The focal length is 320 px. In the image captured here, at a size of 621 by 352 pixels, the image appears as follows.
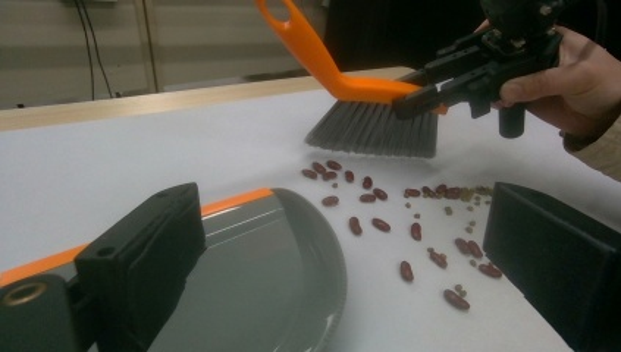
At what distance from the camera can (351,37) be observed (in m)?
1.478

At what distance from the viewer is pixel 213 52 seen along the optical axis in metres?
1.458

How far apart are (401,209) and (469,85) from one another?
0.386 ft

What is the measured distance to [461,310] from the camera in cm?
20.8

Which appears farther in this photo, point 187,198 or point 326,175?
point 326,175

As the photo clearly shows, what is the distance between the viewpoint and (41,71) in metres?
1.096

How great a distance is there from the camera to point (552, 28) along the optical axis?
0.248 m

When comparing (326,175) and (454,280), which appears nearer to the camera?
(454,280)

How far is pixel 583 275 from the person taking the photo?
2.43 inches

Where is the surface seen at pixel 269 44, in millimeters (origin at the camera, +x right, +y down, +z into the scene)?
(-203, -651, 1578)

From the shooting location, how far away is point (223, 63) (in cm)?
151.4

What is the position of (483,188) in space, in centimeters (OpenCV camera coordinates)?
(18.1, 1.3, 33.0)

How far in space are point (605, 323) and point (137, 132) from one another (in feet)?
1.182

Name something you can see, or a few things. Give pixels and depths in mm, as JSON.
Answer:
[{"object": "beans", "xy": [382, 225], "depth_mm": 259}, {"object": "pan", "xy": [257, 270], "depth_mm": 209}]

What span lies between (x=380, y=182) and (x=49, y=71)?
1.318 metres

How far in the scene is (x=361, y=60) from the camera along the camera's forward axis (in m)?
1.479

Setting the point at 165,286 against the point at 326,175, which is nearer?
the point at 165,286

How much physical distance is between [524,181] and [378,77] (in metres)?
0.367
